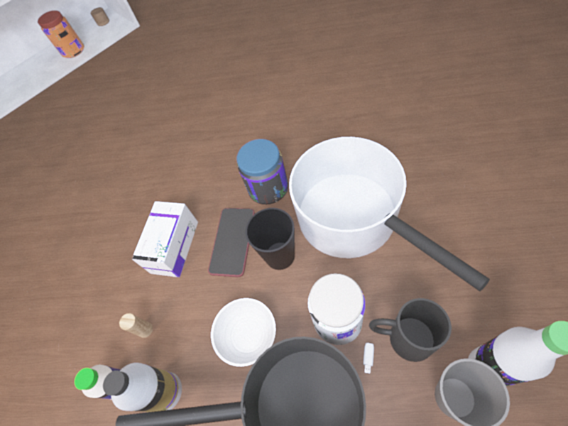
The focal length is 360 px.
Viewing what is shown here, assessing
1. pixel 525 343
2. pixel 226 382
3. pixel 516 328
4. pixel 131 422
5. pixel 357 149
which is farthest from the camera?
pixel 357 149

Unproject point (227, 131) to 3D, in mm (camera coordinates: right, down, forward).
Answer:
(-140, -201, 894)

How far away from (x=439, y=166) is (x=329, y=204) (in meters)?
0.24

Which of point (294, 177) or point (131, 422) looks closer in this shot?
point (131, 422)

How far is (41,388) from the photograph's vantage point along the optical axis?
0.65m

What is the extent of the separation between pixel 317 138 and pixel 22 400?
30.14 inches

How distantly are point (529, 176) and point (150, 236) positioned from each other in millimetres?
745

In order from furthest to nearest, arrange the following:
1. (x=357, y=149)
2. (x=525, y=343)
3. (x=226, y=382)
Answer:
(x=357, y=149)
(x=226, y=382)
(x=525, y=343)

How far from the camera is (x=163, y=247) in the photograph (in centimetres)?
66.6

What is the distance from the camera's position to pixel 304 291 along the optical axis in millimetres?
663

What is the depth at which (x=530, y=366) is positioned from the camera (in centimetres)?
41.4

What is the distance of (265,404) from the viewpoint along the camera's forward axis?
576 millimetres

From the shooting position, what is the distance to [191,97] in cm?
97.8

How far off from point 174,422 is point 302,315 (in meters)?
0.26

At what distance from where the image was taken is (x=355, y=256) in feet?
2.23

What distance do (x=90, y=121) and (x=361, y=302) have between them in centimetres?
88.2

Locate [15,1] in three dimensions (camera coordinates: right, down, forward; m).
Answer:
(-0.801, -0.630, 1.079)

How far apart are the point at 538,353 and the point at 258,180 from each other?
0.49 meters

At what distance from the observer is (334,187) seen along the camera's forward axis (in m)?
0.76

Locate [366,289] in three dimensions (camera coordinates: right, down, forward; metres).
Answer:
(0.147, 0.137, 0.649)

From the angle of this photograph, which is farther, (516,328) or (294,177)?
(294,177)

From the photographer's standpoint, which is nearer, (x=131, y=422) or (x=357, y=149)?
(x=131, y=422)

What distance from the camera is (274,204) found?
2.516 feet
